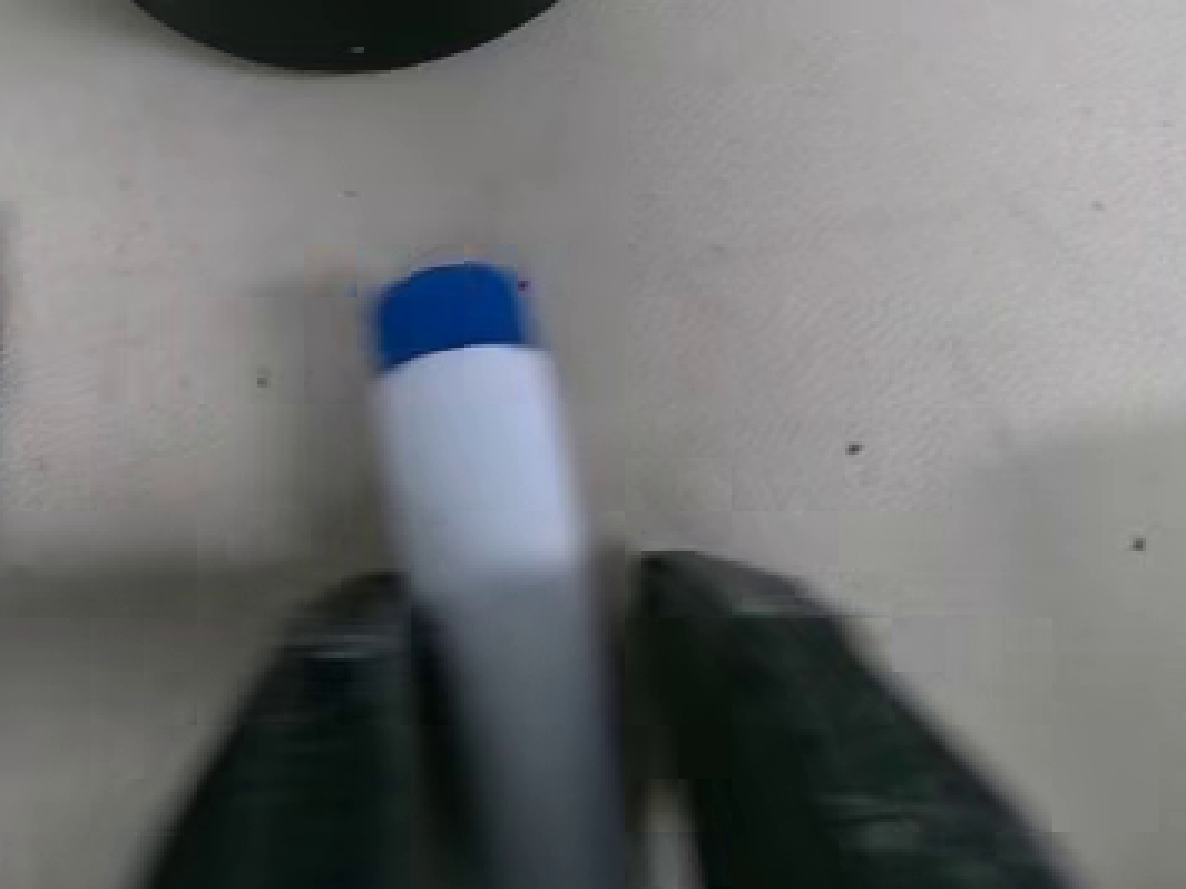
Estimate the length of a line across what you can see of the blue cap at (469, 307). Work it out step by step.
Real size ≈ 1.3 cm
Edges: (375, 325), (523, 297)
Apparent size = sqrt((523 - 375)^2 + (325 - 297)^2) = 151 px
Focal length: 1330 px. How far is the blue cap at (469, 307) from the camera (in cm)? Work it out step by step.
Depth = focal length * real size / apparent size = 1330 * 1.3 / 151 = 11.5 cm
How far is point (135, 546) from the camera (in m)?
0.115
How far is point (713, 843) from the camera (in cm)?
8.3
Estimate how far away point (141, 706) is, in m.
0.111
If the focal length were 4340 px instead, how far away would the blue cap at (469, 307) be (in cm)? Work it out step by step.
Depth = focal length * real size / apparent size = 4340 * 1.3 / 151 = 37.4 cm
